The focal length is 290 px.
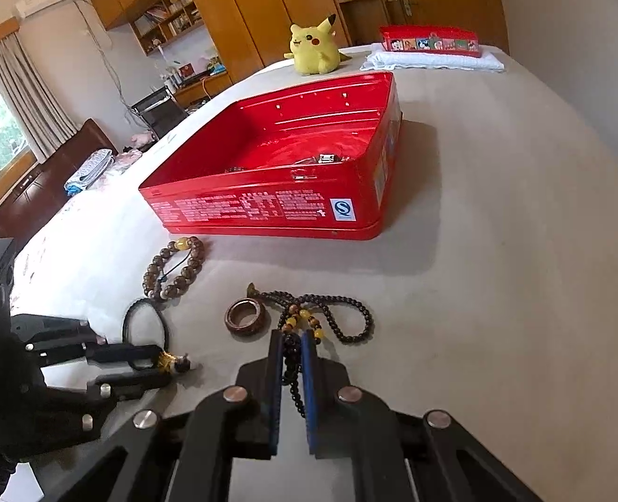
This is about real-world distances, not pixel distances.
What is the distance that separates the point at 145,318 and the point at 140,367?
0.06 metres

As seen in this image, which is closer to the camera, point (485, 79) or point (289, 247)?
point (289, 247)

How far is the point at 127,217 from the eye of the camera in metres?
0.39

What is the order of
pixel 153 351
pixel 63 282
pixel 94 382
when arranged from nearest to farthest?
1. pixel 94 382
2. pixel 153 351
3. pixel 63 282

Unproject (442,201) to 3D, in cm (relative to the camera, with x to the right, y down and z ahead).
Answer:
(10.9, -4.2, 21.7)

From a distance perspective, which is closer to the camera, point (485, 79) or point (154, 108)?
point (485, 79)

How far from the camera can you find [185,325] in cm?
20.3

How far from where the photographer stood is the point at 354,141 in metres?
0.33

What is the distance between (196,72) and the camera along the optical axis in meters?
2.72

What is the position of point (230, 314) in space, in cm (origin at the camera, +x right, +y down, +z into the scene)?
(-5.4, 4.3, 18.9)

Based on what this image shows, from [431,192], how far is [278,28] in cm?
225.8

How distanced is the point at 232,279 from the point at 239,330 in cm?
5.6

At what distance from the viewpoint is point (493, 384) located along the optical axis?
11.7 centimetres

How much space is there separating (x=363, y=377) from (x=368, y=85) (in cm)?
33.2

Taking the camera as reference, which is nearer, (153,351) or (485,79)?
(153,351)

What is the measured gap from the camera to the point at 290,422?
13.5 centimetres

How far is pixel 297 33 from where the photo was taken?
0.59 metres

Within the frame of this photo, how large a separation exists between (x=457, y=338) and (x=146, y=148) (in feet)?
9.54

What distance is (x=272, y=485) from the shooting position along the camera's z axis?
4.38 inches

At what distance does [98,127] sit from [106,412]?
3.00m

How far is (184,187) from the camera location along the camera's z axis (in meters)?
0.24

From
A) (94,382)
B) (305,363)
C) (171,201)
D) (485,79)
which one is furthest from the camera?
(485,79)

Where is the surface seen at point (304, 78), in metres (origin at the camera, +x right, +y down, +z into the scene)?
(-0.007, -0.457, 0.665)
